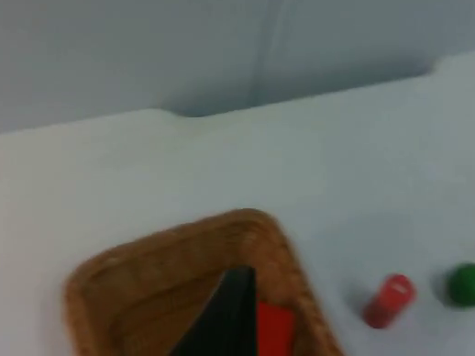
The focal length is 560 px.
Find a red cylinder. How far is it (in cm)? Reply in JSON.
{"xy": [396, 294], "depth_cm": 50.7}
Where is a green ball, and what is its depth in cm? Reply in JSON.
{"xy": [469, 284], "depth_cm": 55.2}
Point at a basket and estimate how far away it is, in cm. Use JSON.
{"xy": [133, 298], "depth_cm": 51.5}
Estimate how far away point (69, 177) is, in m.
0.609
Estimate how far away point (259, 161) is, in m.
0.661
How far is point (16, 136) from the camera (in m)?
0.637
